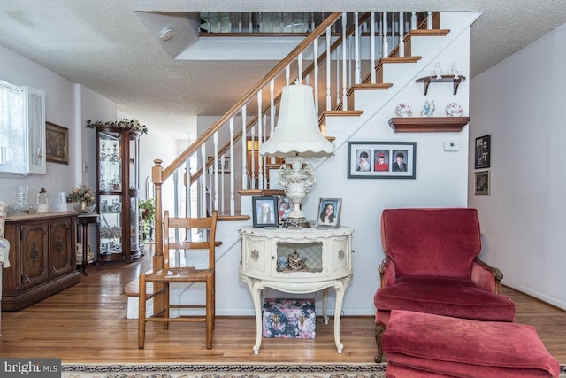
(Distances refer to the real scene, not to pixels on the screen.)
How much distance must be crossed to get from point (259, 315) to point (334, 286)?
56 centimetres

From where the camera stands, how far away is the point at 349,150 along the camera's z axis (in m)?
3.22

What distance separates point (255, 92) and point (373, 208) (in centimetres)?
144

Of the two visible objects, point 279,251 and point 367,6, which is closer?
point 279,251

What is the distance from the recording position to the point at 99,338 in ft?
9.11

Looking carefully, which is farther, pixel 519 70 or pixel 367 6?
pixel 519 70

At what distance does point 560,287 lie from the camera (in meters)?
3.48

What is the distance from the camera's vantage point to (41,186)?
4.55 meters

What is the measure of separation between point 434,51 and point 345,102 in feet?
2.87

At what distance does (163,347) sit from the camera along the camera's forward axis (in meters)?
2.62

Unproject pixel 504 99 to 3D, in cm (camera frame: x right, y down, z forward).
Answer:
(264, -106, 438)

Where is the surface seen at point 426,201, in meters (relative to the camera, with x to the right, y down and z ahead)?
(1.27, 0.11, 3.25)

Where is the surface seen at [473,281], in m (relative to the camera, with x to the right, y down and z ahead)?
(1.35, 0.65, 2.60)

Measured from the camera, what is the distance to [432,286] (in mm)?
2381

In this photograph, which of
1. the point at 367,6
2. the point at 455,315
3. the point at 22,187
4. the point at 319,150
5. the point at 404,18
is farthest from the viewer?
the point at 404,18

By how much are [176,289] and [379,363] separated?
177cm

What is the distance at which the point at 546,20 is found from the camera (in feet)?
11.0

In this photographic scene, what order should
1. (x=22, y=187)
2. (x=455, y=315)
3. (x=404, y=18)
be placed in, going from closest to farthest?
(x=455, y=315), (x=22, y=187), (x=404, y=18)

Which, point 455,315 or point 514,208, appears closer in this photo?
point 455,315

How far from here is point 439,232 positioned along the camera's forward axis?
2764 mm

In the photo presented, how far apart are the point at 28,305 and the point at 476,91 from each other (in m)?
5.86

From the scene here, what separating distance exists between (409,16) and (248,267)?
4056 mm

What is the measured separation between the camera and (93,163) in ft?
19.3
